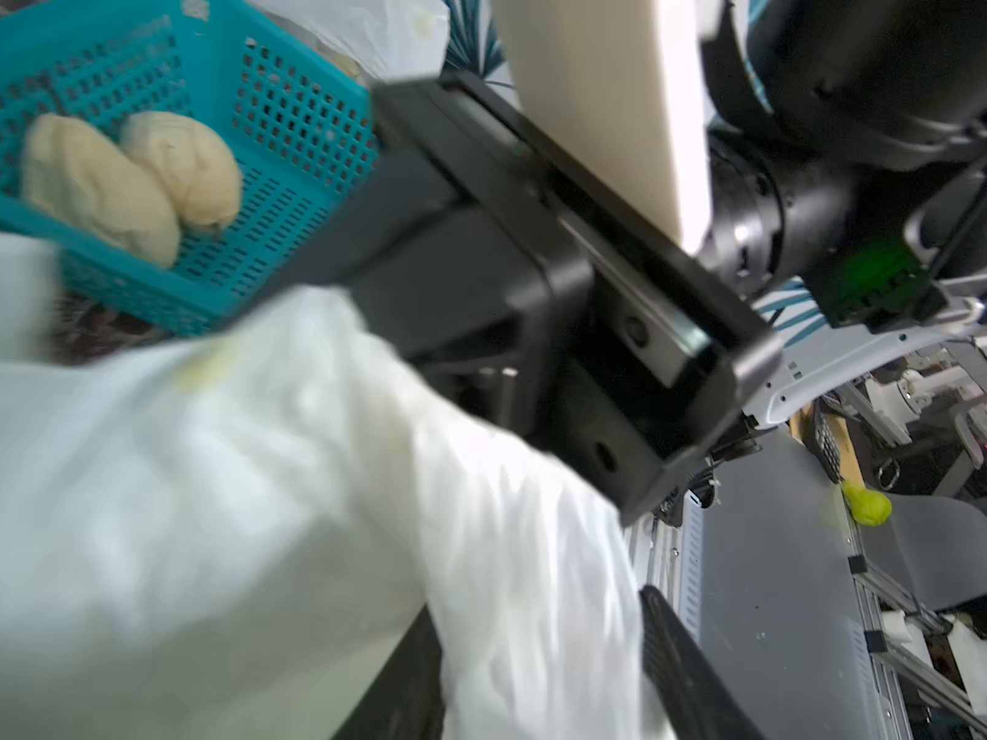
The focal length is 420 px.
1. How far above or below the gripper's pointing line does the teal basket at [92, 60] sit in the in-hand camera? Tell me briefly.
Roughly 5.2 inches up.
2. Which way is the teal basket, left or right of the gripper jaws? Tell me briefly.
From what I can see, left.
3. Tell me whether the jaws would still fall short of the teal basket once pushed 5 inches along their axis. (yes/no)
Yes.
